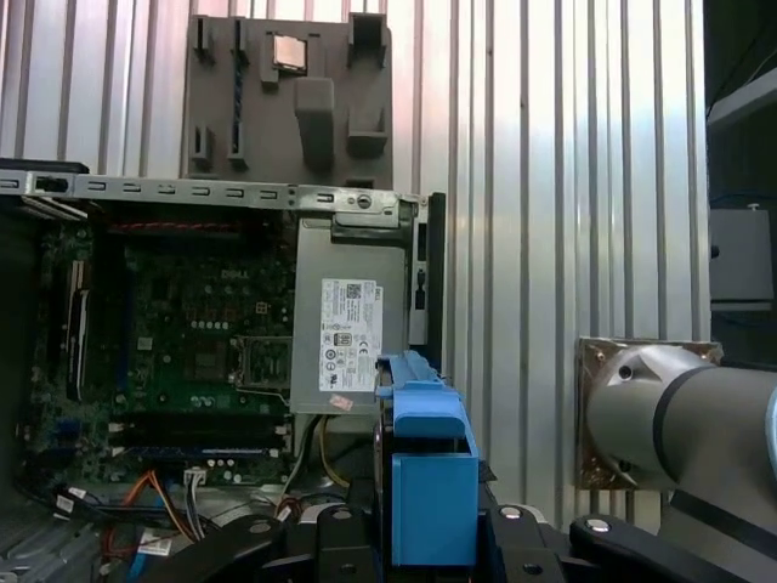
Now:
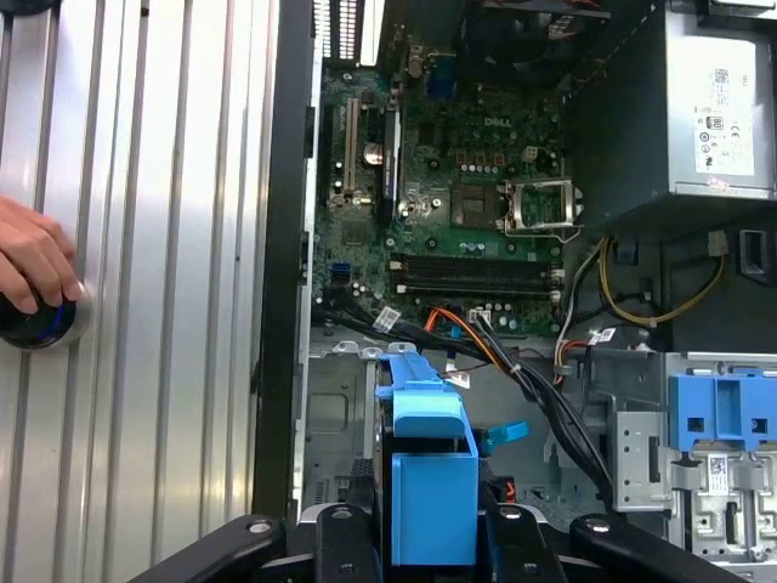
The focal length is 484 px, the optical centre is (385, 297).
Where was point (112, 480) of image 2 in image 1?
out of view
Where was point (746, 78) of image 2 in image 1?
[379, 292]
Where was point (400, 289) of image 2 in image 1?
[116, 452]
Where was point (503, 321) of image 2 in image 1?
[227, 475]
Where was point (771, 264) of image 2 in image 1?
hidden
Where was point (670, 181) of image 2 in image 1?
[292, 400]
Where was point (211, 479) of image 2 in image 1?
out of view
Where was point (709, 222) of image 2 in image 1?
hidden
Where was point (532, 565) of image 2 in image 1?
on the gripper
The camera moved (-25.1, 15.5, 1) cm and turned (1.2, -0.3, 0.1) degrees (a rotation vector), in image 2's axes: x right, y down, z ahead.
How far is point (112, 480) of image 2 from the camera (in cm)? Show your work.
Match in image 1: out of view, so can't triangulate
Depth by eye ≈ 41.8 cm
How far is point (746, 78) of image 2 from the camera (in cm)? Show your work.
Match in image 1: (379, 292)
Lens distortion: small
With the camera's turn undone = (379, 292) rotated by (-1.2, 0.3, -0.1) degrees = (382, 302)
Disparity in x = 382 - 746 = -364 px
Pixels from centre = 382 - 385 = -3 px
Depth = (focal length * move right - pixels from centre * move ahead) / disparity = (484 * (-25.1) - (-3) * 1) / (-364) = (-12148.4 - (-3)) / (-364) = -12145.4 / (-364) = 33.4 cm
